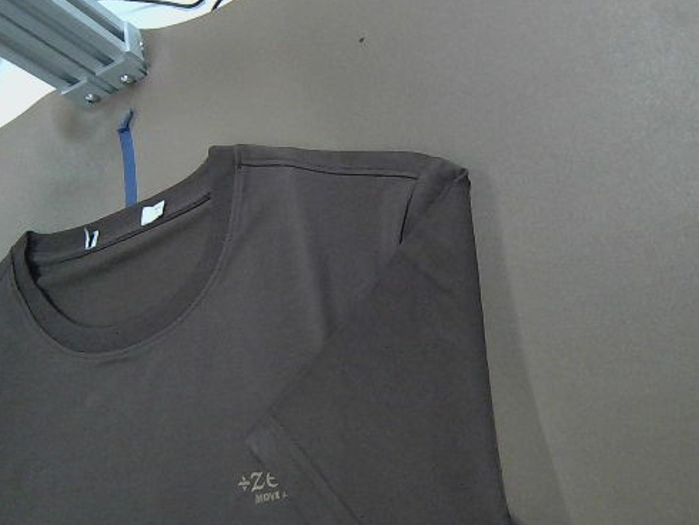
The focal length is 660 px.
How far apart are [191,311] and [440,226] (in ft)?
0.547

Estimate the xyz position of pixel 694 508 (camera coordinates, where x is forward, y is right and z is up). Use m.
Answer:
(0.263, 0.143, -0.102)

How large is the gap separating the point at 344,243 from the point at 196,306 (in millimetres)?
105

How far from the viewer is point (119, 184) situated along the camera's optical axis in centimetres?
47.0

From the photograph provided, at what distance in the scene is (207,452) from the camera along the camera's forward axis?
1.238ft

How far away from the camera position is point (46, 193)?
0.503 m

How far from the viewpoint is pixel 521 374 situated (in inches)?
12.18

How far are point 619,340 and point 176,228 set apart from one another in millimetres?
279

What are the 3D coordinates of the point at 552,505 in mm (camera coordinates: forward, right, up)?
(288, 91, -109)

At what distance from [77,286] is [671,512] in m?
0.386

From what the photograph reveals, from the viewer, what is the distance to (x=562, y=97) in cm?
33.7

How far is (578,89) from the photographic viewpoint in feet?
1.097

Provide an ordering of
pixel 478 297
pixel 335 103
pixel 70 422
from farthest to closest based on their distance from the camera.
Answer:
pixel 70 422 > pixel 335 103 > pixel 478 297

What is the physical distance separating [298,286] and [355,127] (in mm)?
99

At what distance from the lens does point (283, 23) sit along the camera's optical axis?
43.8cm

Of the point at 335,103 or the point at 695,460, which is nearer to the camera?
the point at 695,460

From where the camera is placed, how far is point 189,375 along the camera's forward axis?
1.307 feet

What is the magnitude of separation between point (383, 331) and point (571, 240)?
4.17 inches

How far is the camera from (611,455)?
0.926 feet

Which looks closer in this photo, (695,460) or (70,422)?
(695,460)

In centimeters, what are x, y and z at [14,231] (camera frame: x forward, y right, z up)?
(50.8, -25.0, 2.3)

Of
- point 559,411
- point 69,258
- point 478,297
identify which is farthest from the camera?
point 69,258

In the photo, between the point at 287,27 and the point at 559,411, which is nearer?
the point at 559,411
